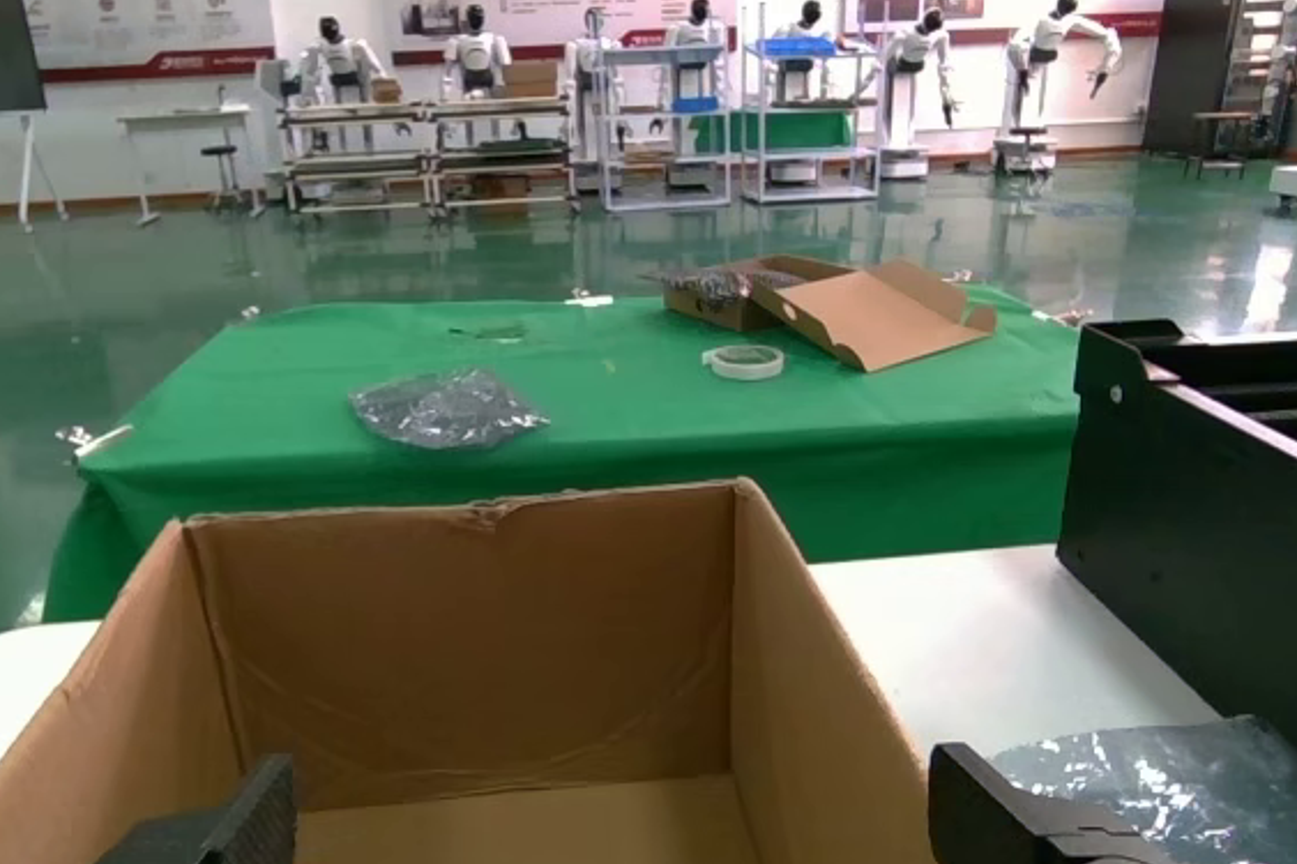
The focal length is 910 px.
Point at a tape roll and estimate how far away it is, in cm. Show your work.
Location: (740, 360)
Edge pixels: (703, 362), (784, 362)
Apparent size = 784 - 703 = 81 px
Actual size: about 9.3 cm
Depth = focal length * actual size / apparent size = 910 * 9.3 / 81 = 104.5 cm
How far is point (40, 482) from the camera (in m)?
2.79
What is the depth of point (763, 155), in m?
6.10
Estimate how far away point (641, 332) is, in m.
1.22
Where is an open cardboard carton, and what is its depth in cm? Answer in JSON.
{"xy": [844, 305], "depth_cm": 115.7}
